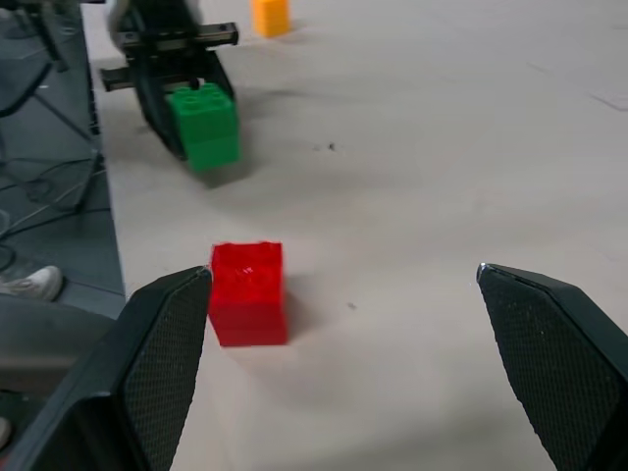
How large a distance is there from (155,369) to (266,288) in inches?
3.72

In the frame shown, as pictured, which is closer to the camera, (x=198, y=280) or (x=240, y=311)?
(x=198, y=280)

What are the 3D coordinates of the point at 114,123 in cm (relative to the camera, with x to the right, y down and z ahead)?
(-15.8, -9.1, 30.9)

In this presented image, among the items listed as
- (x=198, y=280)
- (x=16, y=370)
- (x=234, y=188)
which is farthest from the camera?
(x=16, y=370)

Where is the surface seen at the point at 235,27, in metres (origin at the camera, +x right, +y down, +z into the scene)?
(-0.054, -0.152, 0.280)

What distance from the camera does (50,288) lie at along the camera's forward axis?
114.9 cm

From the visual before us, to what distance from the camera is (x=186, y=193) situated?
0.251 metres

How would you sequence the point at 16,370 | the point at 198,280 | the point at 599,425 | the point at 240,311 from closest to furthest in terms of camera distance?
the point at 599,425, the point at 198,280, the point at 240,311, the point at 16,370

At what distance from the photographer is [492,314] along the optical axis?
9.4 cm

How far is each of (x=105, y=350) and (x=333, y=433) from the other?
0.112 meters

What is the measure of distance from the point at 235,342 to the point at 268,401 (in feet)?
0.099

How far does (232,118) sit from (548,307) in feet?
0.640

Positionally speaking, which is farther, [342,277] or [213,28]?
[213,28]

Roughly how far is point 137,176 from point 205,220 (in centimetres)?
7.0

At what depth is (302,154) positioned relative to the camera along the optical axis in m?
0.275

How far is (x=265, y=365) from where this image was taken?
6.74 inches

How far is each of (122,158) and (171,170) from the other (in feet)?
0.138

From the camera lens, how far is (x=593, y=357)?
0.062 metres

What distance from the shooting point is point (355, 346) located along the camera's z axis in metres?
0.174

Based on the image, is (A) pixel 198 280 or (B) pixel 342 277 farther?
(B) pixel 342 277

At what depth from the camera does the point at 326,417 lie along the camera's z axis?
15.3 cm

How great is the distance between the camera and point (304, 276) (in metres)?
0.203

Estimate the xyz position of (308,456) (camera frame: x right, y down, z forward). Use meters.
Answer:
(0.000, 0.082, 0.141)
